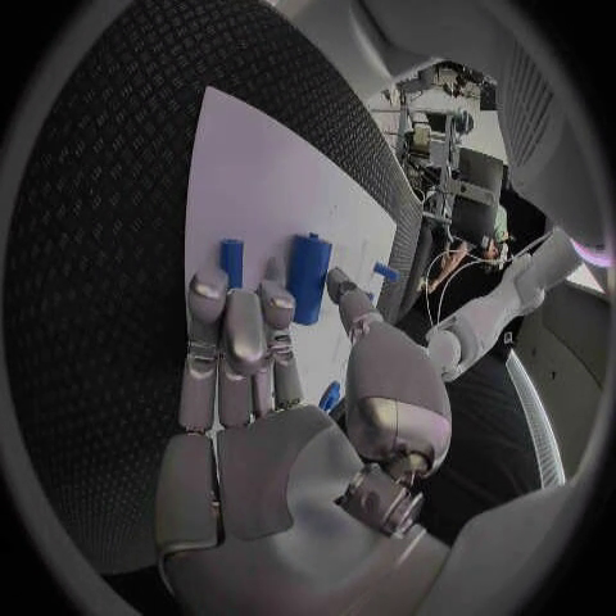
distance camera to the surface at (309,162): 5.3 in
the surface at (290,158)/the surface at (290,256) farther from lens: The surface at (290,256)
distance from camera to the surface at (243,212): 4.3 in
measured depth of the surface at (291,273): 5.9 in
the surface at (195,220) z-depth: 3.4 in
the surface at (223,200) z distance from camera: 3.8 in
dist the surface at (309,162) to the surface at (290,256): 2.8 in
line length the surface at (291,273) to the surface at (290,158): 3.1 in
